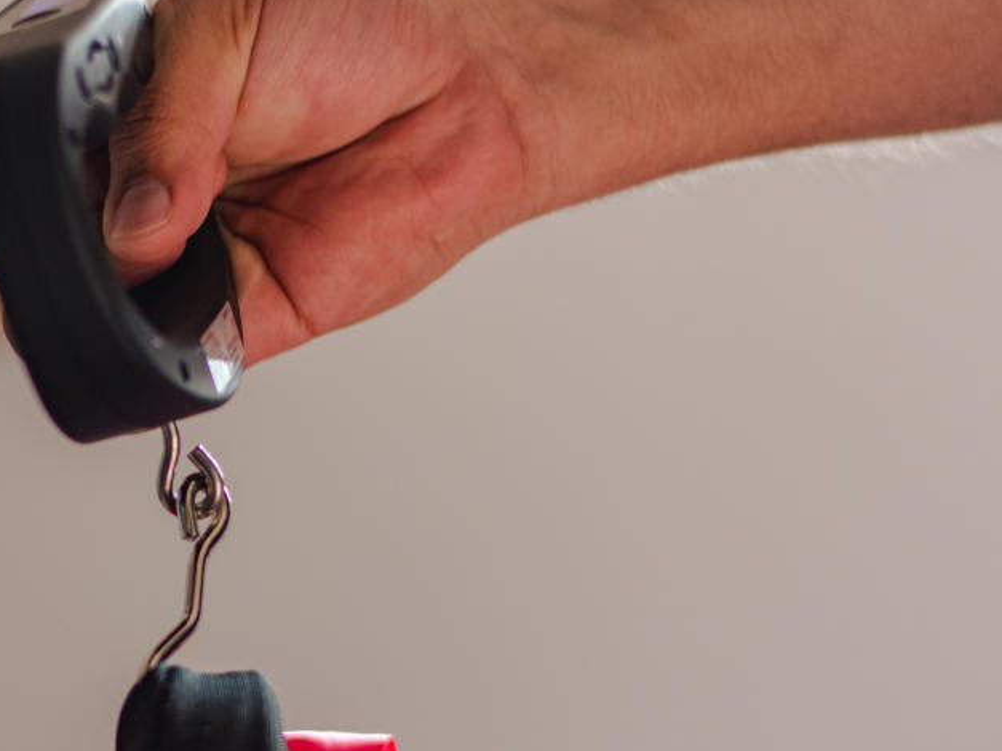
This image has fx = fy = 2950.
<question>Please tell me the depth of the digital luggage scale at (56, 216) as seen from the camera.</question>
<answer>around 68 cm</answer>
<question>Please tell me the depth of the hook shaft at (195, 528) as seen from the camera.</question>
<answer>around 75 cm</answer>
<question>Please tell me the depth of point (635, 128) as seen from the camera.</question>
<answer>around 94 cm</answer>
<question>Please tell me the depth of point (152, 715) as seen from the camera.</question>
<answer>around 63 cm</answer>
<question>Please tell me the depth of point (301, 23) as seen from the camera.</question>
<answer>around 86 cm</answer>
